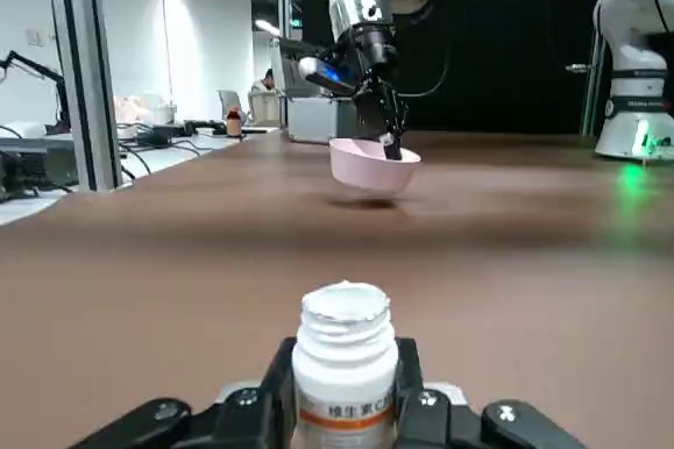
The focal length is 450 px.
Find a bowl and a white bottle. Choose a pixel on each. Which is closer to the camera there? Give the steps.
Bowl: at (361, 166), depth: about 53.7 cm
White bottle: at (345, 356), depth: about 12.7 cm
Comparison: 12.7 < 53.7
Answer: white bottle
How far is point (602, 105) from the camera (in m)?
1.672
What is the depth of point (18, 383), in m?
0.227
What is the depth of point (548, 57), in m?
1.666
